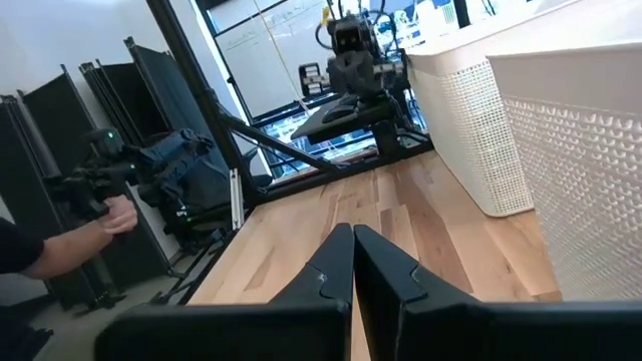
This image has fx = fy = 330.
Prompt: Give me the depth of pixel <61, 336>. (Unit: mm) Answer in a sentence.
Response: Along the camera's viewing axis, pixel <61, 336> is 779 mm out.

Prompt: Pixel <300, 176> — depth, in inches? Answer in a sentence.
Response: Pixel <300, 176> has a depth from the camera of 34.2 in.

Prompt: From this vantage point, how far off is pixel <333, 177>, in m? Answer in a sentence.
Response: From the viewpoint of this photo, pixel <333, 177> is 0.807 m away.

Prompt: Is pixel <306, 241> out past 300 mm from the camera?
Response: yes

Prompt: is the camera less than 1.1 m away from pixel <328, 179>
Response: yes

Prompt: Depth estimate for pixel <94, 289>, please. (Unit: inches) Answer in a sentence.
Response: Pixel <94, 289> has a depth from the camera of 118.7 in.

